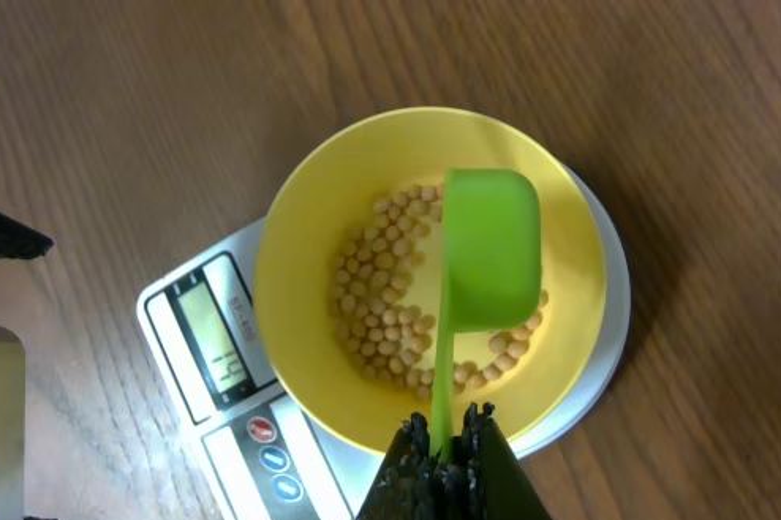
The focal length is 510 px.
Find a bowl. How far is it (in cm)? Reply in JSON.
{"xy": [396, 150], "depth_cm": 19.2}
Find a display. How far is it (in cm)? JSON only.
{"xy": [220, 356], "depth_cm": 24.5}
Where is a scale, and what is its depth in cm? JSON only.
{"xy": [290, 479], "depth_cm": 23.4}
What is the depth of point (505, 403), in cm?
18.5
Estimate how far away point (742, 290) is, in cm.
24.0
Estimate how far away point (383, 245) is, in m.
0.21
